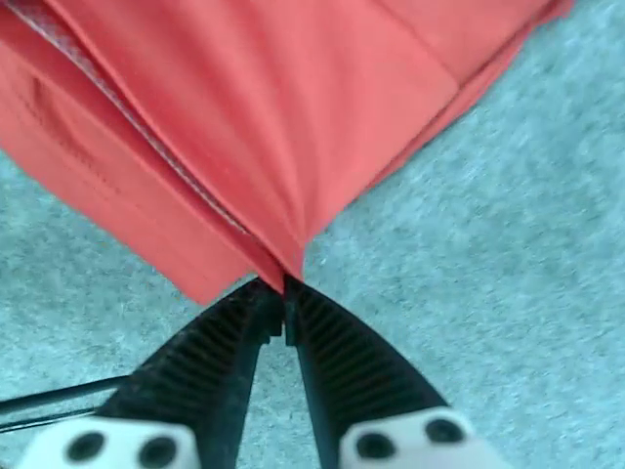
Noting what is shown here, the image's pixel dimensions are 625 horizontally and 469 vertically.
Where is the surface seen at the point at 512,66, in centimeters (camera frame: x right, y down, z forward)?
(7.3, -5.8, 15.9)

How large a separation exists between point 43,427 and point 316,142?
18.1 cm

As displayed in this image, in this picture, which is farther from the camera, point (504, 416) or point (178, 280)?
point (504, 416)

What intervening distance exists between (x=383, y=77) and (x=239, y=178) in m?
0.06

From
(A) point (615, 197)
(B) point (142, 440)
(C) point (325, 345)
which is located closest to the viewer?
(B) point (142, 440)

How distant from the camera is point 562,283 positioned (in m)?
0.21

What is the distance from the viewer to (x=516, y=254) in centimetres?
19.5

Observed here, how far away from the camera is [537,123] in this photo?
170 millimetres

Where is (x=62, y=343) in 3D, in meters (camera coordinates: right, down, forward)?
(-0.103, 0.048, 0.187)

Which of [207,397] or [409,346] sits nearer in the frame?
[207,397]

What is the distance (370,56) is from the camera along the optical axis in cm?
14.0

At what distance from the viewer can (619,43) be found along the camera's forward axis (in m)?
0.16

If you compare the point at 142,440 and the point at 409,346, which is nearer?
the point at 142,440

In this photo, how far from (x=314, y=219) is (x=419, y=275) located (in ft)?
0.20

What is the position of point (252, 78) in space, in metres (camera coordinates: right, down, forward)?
(-0.017, -0.046, 0.138)

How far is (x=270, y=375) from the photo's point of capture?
20.9cm

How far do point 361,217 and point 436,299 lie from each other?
5.6 centimetres

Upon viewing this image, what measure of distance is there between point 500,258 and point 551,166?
4.3 centimetres

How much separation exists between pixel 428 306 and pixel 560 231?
6.5cm

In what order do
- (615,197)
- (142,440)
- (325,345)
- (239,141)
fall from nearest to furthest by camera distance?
(142,440) → (325,345) → (239,141) → (615,197)

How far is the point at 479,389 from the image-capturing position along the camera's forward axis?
0.23 metres

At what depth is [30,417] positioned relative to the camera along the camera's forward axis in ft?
0.66

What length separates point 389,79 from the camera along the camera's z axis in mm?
143
